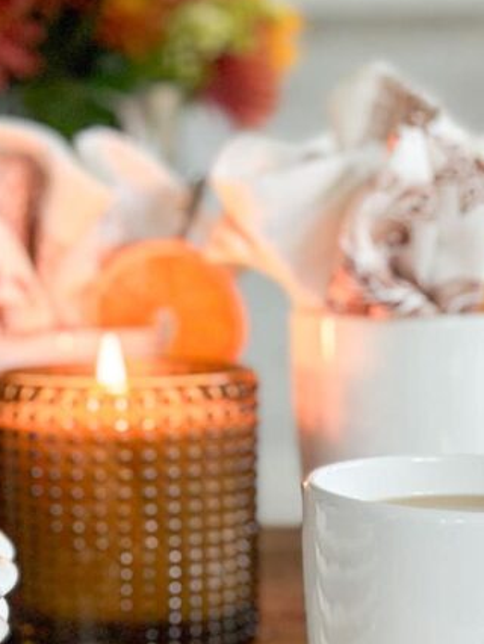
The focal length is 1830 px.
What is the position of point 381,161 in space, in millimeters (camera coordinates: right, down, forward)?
(70, -81, 925)

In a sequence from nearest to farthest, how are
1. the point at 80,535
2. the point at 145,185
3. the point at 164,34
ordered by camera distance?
1. the point at 80,535
2. the point at 145,185
3. the point at 164,34

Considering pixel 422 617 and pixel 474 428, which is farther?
pixel 474 428

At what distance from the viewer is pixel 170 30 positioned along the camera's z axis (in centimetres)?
140

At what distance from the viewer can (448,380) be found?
35.7 inches

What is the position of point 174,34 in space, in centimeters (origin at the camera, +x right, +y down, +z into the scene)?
(-5, -22, 142)

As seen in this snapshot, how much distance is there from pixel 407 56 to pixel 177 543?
11.0 ft

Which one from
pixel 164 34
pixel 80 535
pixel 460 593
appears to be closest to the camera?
pixel 460 593

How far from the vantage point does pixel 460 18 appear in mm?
4142

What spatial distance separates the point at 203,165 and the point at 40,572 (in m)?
2.86

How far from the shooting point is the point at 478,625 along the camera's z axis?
590 millimetres

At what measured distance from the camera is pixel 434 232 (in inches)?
35.3

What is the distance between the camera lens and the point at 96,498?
88 centimetres

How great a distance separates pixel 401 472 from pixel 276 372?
174cm

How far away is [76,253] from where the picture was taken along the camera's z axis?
3.30ft

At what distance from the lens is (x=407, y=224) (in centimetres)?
90

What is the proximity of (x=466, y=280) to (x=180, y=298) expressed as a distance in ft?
0.60

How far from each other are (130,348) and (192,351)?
0.05 metres

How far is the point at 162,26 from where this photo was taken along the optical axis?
4.50ft

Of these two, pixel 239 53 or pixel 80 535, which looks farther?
pixel 239 53

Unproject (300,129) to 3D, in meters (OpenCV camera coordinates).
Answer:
(0.13, -0.43, 4.11)

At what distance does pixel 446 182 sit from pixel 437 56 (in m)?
3.32

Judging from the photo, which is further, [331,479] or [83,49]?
[83,49]
